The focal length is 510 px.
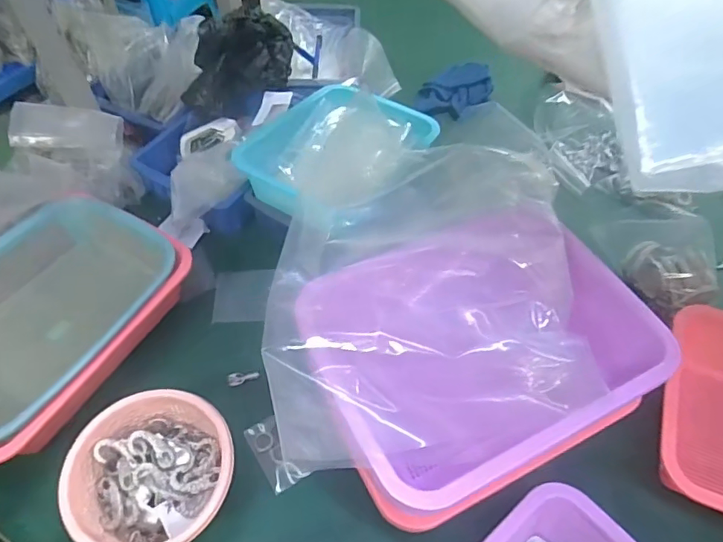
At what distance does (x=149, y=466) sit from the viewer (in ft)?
1.648

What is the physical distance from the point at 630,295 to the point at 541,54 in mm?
317

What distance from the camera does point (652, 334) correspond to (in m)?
0.479

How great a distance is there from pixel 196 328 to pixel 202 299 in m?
0.043

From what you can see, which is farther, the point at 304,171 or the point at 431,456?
the point at 304,171

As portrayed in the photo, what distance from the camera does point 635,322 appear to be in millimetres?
491

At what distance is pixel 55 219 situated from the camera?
2.159 ft

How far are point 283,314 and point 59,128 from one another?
20.64 inches

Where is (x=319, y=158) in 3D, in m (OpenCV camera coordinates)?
(-0.057, -0.153, 0.697)

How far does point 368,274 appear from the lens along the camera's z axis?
1.637ft

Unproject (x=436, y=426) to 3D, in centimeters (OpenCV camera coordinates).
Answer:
(6.8, 13.9, 45.9)

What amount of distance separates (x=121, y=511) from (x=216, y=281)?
12.14 inches

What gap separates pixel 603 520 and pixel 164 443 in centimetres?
42.8

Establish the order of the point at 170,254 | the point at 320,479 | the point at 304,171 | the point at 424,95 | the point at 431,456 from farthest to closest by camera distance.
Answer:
the point at 424,95, the point at 304,171, the point at 170,254, the point at 320,479, the point at 431,456

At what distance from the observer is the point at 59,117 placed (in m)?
0.739

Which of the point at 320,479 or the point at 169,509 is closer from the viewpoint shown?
the point at 169,509

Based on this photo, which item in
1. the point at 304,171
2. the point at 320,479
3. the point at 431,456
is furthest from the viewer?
the point at 304,171

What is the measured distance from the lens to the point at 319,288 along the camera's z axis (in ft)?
1.590

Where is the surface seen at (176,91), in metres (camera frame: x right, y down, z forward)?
(-0.295, -0.285, 0.813)

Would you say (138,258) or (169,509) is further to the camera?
(138,258)

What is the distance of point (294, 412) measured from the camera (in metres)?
0.578

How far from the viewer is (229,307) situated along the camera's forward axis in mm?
690

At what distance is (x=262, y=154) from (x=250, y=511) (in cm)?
43.4
